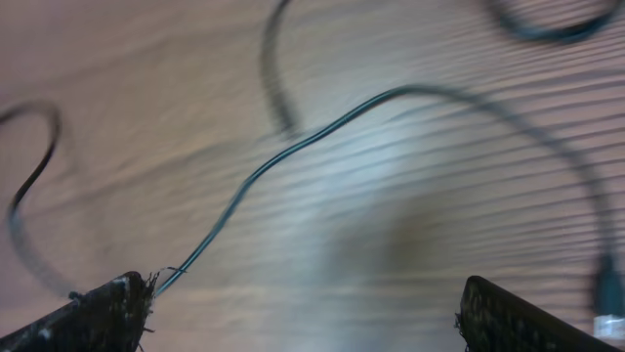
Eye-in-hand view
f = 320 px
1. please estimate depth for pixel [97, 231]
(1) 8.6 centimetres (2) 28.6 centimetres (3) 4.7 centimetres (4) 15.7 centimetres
2
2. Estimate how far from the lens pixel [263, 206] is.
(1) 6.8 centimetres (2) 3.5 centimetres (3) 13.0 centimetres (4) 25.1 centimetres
4
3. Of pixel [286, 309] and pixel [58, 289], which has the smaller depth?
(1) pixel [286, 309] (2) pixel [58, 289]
1
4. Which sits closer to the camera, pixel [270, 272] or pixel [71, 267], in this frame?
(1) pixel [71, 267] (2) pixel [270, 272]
2
